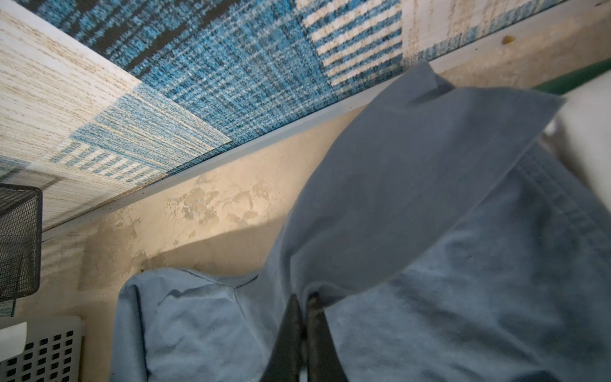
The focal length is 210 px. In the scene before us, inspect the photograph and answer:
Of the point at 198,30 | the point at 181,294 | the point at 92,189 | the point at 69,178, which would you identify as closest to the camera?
the point at 198,30

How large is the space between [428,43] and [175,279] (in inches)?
13.94

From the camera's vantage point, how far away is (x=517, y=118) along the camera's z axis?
0.132m

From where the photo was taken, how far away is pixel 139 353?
25.6 centimetres

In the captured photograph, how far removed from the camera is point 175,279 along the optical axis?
0.845ft

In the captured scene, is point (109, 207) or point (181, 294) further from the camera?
point (109, 207)

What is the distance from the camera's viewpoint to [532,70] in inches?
6.19

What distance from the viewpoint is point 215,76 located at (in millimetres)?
192

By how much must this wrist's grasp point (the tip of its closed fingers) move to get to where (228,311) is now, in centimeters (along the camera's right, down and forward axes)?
(-7.8, 7.1, 13.3)

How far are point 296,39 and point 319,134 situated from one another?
3.15 inches

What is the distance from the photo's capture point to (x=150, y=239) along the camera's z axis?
30.2cm

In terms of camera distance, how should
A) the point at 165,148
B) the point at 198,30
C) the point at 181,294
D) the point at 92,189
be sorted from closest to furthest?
the point at 198,30 < the point at 181,294 < the point at 165,148 < the point at 92,189

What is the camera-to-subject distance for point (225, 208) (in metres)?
0.255

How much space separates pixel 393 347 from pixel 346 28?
230 millimetres

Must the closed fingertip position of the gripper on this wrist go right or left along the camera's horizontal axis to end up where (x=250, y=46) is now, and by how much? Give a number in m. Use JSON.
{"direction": "left", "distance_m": 0.040}

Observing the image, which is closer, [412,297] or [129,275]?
[412,297]

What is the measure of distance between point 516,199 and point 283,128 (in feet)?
0.697

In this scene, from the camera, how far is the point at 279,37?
169 millimetres

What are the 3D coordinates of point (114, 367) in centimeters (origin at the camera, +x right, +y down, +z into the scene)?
(-22.5, 20.0, 25.7)

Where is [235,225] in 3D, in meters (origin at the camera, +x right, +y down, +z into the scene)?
(-0.075, 0.039, 0.245)

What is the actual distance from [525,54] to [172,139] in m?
0.344

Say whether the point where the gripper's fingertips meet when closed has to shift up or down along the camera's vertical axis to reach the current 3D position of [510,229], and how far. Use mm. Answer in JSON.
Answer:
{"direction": "up", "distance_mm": 26}

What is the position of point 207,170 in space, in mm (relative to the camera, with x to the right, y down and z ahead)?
(-124, -22, 281)

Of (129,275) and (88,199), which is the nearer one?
(129,275)

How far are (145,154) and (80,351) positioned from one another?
29.0 cm

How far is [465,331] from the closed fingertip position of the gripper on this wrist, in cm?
12.3

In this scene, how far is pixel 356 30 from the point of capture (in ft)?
0.568
